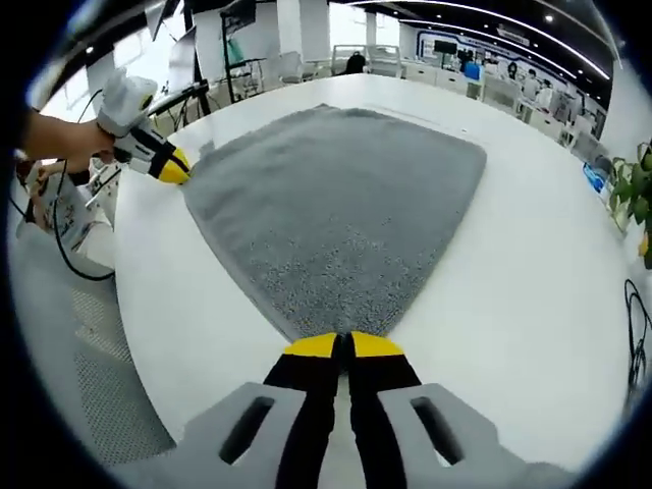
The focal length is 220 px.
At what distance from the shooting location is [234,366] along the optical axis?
11.2cm

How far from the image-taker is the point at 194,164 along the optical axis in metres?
0.29

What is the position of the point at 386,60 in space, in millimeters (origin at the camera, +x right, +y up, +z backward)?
(630, 2258, -1995)

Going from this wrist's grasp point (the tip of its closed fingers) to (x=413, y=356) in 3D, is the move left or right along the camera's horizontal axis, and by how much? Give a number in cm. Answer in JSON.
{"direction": "right", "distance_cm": 3.6}

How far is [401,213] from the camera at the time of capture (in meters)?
0.19

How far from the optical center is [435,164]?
9.82 inches

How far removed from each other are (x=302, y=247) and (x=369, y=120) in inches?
11.90

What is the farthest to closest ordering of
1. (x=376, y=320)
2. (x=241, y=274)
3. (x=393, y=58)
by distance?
1. (x=393, y=58)
2. (x=241, y=274)
3. (x=376, y=320)

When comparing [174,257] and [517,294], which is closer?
[517,294]

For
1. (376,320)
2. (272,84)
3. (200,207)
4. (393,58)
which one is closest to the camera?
(376,320)

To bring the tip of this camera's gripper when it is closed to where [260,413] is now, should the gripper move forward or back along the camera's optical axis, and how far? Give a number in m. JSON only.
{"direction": "back", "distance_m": 0.078}

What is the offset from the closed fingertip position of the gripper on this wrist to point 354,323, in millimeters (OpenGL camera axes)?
(-1, 2, 0)

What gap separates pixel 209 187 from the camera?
0.24m

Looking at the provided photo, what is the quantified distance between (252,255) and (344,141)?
0.22 meters

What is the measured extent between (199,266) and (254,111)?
0.47 meters

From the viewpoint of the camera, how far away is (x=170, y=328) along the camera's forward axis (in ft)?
0.41

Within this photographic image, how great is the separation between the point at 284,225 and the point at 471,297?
167 millimetres

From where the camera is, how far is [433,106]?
1.533 feet

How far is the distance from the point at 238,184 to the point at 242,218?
65 mm

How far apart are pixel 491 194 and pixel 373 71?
9.415ft

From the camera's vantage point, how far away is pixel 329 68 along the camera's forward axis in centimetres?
236.5

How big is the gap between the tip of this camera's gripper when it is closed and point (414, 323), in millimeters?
40

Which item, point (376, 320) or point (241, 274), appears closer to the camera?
point (376, 320)

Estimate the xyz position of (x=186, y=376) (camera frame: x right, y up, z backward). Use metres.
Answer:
(-0.107, -0.098, -0.101)

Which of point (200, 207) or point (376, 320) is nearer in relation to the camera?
point (376, 320)

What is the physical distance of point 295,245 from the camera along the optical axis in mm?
174

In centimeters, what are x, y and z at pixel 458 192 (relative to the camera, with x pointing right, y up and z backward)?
(13.9, 5.3, -21.4)
